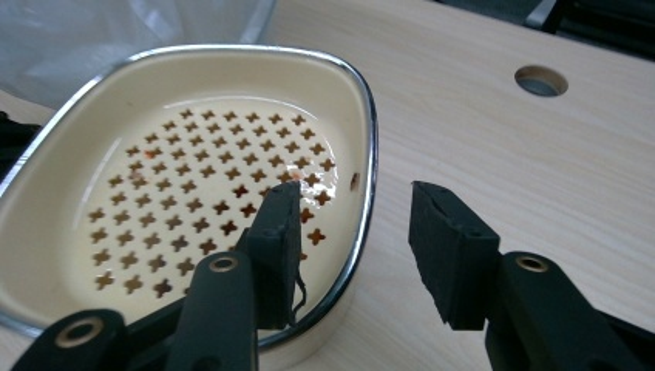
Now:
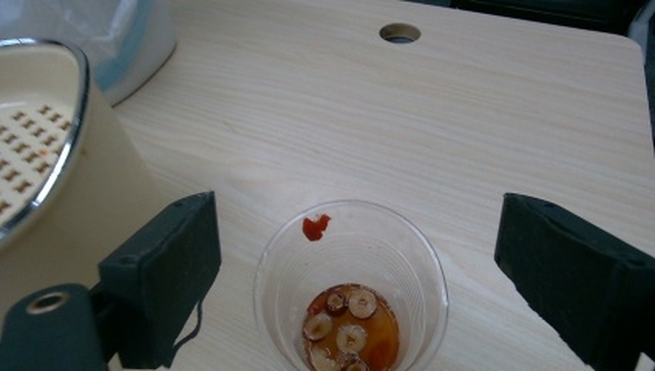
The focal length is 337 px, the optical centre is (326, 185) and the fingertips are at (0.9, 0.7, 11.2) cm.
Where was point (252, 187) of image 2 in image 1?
[378, 286]
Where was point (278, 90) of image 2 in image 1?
[399, 146]
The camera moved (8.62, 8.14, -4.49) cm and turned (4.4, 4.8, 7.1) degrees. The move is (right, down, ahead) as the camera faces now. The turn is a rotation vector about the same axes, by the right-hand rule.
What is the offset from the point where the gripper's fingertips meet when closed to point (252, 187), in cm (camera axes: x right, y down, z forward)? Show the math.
Same point in image 1: (378, 286)
Lens distortion: small
Corrected for the turn = (378, 286) rotated by (-4.4, -4.8, -7.1) degrees = (364, 308)
Disparity in y = 308 - 187 = 121 px
Pixels from centre = 308 - 185 = 123 px
Depth = (focal length * move down - pixels from centre * move ahead) / disparity = (337 * 8.14 - 123 * (-4.49)) / 121 = (2743.18 - (-552.27)) / 121 = 3295.45 / 121 = 27.2 cm
Right of the camera = (x - centre x) * depth / focal length = (252 - 326) * 27.2 / 337 = -6.0 cm
Down from the camera = (y - centre y) * depth / focal length = (187 - 185) * 27.2 / 337 = 0.2 cm
From the fingertips = (right, down, depth) - fingertips = (-6.0, 0.2, 27.2) - (0.9, 0.7, 11.2) = (-6.9, -0.5, 16.0) cm
Between the fingers? no
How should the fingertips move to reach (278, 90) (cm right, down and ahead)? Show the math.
Same point in image 1: (399, 146)
Lens distortion: small
Corrected for the turn = (399, 146) rotated by (-4.4, -4.8, -7.1) degrees = (366, 166)
Disparity in x = 366 - 278 = 88 px
Pixels from centre = 366 - 326 = 40 px
Depth = (focal length * move right - pixels from centre * move ahead) / disparity = (337 * 8.62 - 40 * (-4.49)) / 88 = (2904.94 - (-179.6)) / 88 = 3084.54 / 88 = 35.1 cm
Right of the camera = (x - centre x) * depth / focal length = (278 - 326) * 35.1 / 337 = -5.0 cm
Down from the camera = (y - centre y) * depth / focal length = (90 - 185) * 35.1 / 337 = -9.9 cm
From the fingertips = (right, down, depth) - fingertips = (-5.0, -9.9, 35.1) - (0.9, 0.7, 11.2) = (-5.9, -10.6, 23.9) cm
Between the fingers? no
